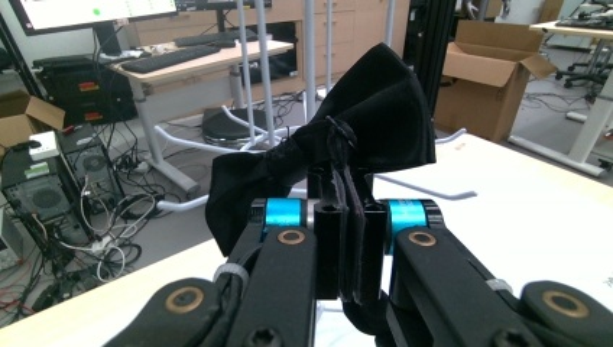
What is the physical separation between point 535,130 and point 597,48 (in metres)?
2.168

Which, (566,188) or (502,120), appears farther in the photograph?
(502,120)

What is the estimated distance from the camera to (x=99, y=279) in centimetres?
117.8

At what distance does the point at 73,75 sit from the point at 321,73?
6.557 feet

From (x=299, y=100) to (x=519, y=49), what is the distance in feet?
5.314

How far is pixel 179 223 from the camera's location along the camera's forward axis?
147.7cm

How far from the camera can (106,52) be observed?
1.416m

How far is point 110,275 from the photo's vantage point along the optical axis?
1199 mm

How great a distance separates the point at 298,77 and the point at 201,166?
1492 mm

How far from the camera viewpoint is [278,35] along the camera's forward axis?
2.626 m

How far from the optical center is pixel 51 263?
126.9cm

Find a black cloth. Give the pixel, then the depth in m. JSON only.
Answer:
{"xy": [376, 109], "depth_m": 0.099}

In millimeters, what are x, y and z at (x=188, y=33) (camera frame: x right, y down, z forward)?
(-831, -983, 2197)

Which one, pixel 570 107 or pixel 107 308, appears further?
pixel 570 107

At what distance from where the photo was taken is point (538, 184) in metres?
0.531

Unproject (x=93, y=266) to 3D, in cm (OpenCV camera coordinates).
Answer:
(-84.4, 36.8, 123.0)

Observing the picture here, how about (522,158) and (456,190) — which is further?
(522,158)

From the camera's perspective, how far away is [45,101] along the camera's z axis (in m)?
2.120
